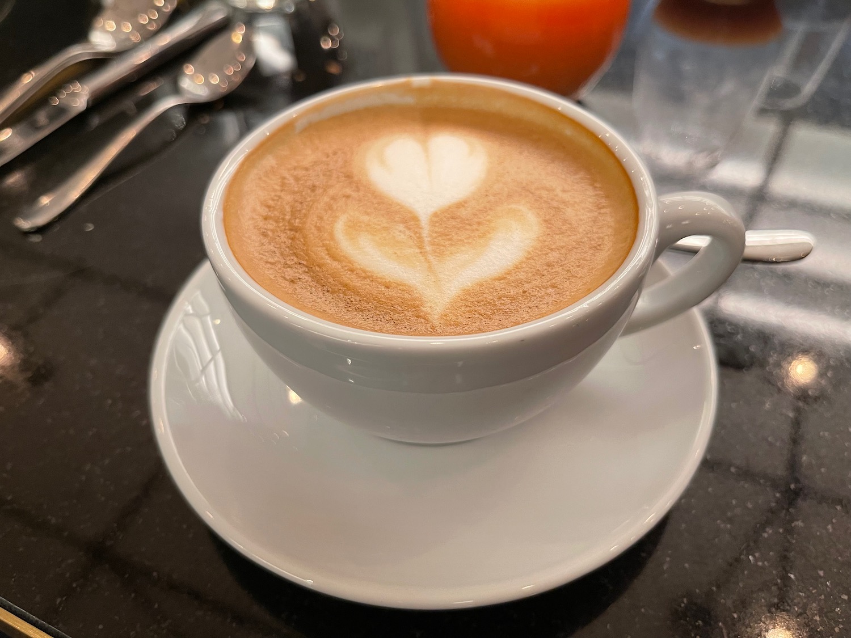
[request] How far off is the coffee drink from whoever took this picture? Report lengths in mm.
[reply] 219
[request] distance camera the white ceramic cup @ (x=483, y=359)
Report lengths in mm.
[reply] 176
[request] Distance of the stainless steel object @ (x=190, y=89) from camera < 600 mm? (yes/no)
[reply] yes
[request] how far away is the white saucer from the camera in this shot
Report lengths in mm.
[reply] 202
